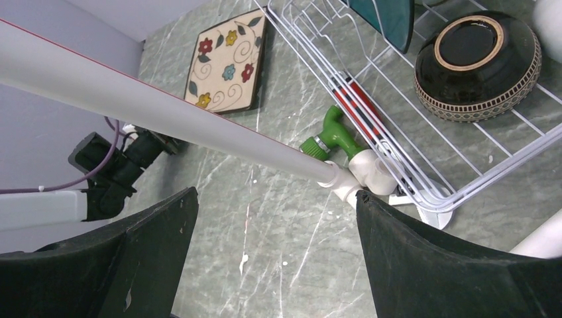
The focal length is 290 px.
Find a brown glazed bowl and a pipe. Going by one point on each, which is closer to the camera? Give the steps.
Brown glazed bowl: at (478, 59), depth ≈ 24.7 cm
Pipe: at (46, 69), depth ≈ 12.4 cm
Depths: 12.4 < 24.7
Answer: pipe
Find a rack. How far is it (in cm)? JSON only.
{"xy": [307, 21], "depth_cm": 49.6}
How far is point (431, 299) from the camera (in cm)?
6.9
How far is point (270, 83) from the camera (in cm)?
51.6
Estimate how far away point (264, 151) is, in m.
0.241
